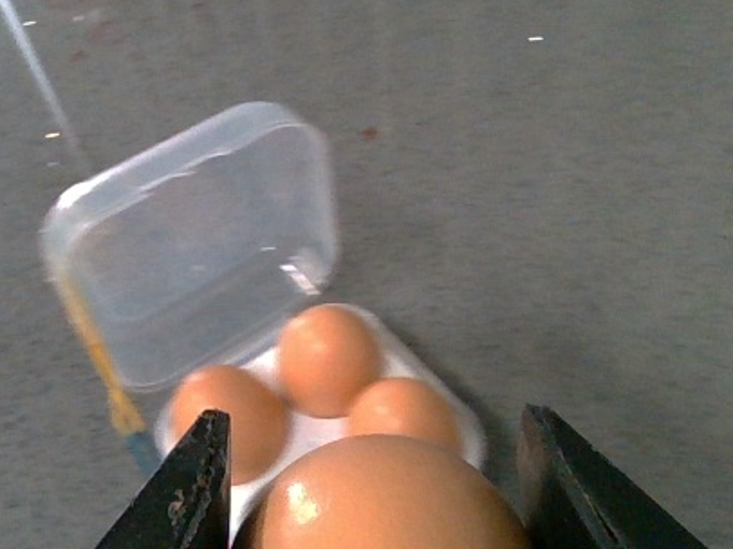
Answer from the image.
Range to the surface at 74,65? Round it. 54cm
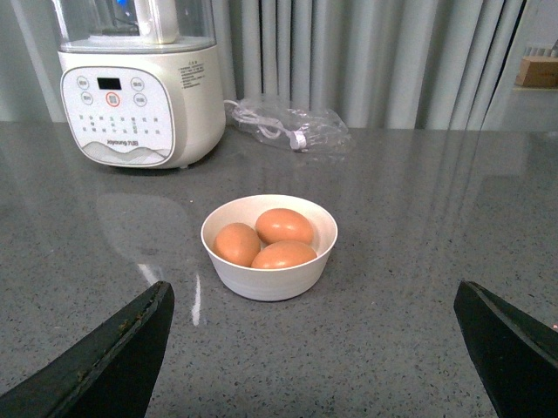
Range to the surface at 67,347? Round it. 25cm
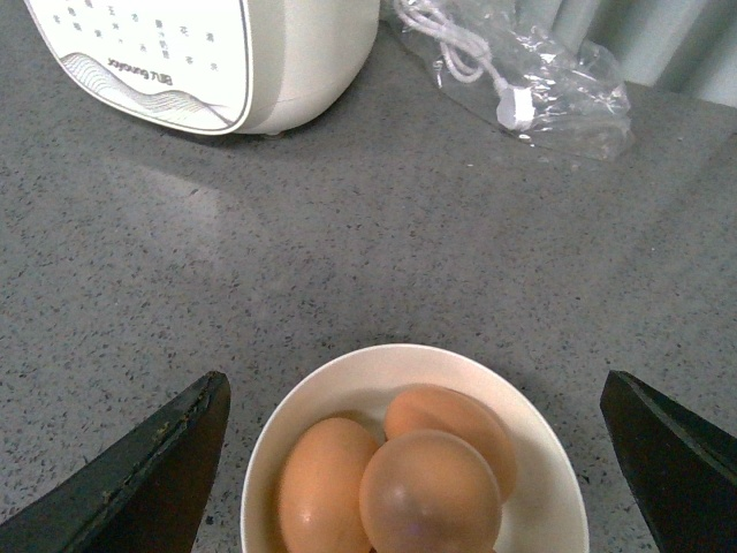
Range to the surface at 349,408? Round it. 19cm
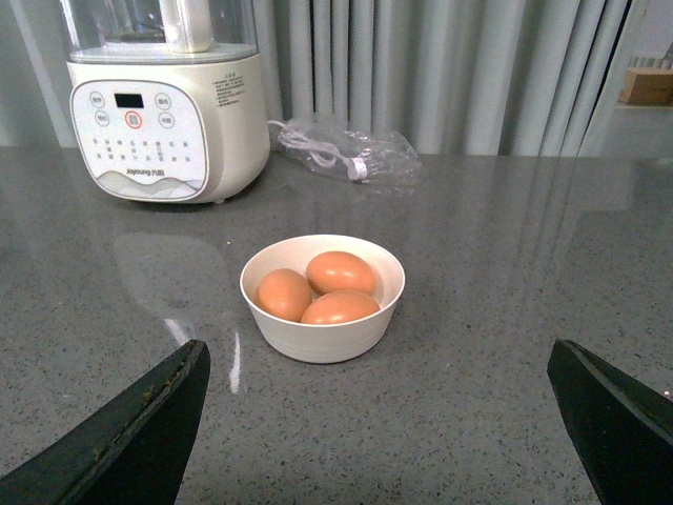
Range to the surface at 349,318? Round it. 27cm
